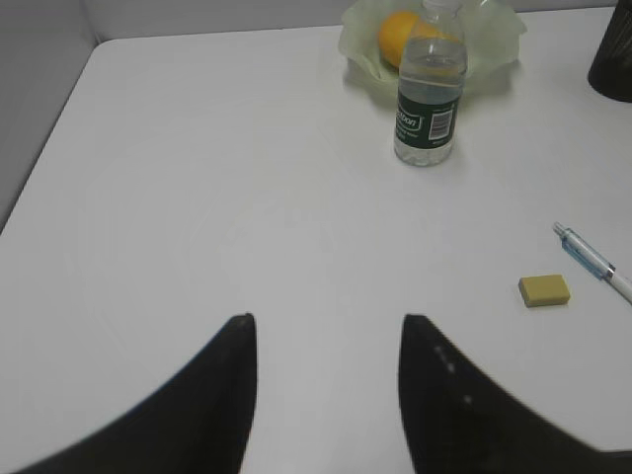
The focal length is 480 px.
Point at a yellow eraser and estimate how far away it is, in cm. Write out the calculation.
Position in the image: (547, 290)
Endpoints: (542, 275), (545, 304)
Apparent span = √((545 − 542)² + (304 − 275)²) = 29 px
Real span ≈ 2.3 cm
Depth = focal length × real span ÷ apparent span = 480 × 2.3 ÷ 29 = 38.1 cm
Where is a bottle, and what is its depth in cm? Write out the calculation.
Position in the image: (433, 66)
Endpoints: (399, 76), (462, 87)
Apparent span = √((462 − 399)² + (87 − 76)²) = 64 px
Real span ≈ 5.6 cm
Depth = focal length × real span ÷ apparent span = 480 × 5.6 ÷ 64 = 42.0 cm
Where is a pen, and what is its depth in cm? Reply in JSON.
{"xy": [574, 244], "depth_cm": 41.0}
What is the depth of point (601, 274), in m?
0.40
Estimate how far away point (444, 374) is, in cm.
8.8
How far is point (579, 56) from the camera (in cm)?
60.1
